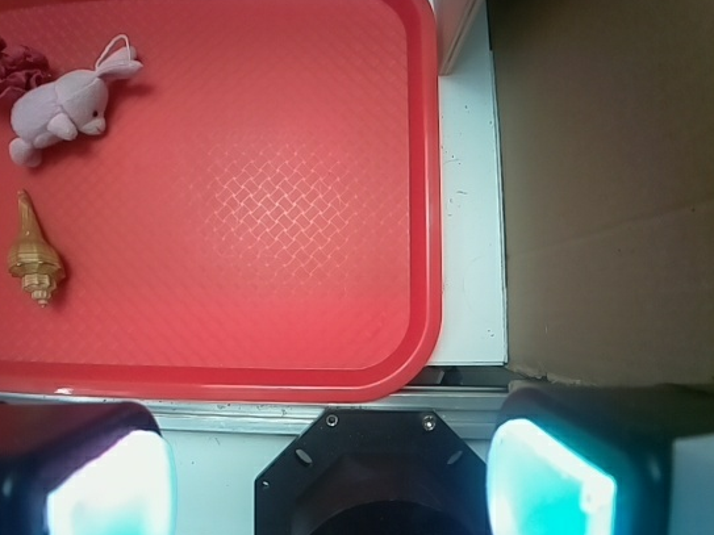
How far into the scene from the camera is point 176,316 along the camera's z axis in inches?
11.23

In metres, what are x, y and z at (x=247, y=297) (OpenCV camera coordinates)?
(-0.074, 0.020, 0.290)

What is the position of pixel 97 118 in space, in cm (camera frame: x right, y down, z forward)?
(-17.7, -10.3, 27.8)

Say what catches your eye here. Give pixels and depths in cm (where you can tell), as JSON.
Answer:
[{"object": "bunny", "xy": [59, 107], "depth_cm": 25.5}, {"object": "cardboard panel", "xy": [629, 161]}]

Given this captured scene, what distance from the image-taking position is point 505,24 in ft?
0.971

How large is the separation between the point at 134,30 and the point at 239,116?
4.30 inches

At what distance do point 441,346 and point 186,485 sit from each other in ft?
0.659

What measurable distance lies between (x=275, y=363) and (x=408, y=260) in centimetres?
11.4

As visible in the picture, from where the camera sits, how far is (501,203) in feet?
1.030

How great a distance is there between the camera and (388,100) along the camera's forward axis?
0.312 metres

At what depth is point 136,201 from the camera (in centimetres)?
29.0

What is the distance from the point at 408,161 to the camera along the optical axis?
1.009 ft

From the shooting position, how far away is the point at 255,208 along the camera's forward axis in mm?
296

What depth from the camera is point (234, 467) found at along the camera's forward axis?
0.286m

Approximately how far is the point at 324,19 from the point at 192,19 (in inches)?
3.87
